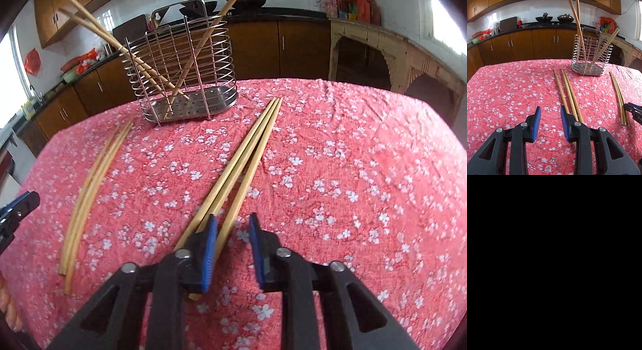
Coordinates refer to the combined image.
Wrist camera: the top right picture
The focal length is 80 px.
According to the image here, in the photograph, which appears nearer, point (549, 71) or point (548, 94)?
point (548, 94)

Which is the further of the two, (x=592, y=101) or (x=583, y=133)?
(x=592, y=101)

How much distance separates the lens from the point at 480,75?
27.5 cm

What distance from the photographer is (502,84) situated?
0.794 ft

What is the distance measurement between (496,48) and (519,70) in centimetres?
136.6

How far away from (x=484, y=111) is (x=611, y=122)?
33.6 cm

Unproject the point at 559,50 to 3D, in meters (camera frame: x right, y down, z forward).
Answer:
(0.097, -0.641, 1.342)

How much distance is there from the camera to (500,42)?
3.474ft

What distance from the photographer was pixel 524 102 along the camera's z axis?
199mm

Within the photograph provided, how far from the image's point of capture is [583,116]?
0.580 ft

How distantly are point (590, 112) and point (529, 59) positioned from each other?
1.44 m

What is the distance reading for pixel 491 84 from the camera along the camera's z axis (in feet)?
0.78

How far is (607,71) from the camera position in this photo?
0.34 meters

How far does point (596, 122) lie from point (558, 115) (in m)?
0.09

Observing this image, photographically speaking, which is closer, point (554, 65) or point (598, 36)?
point (554, 65)

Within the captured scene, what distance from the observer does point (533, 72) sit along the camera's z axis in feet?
0.96

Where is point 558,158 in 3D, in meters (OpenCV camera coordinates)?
(0.009, 0.127, 0.108)
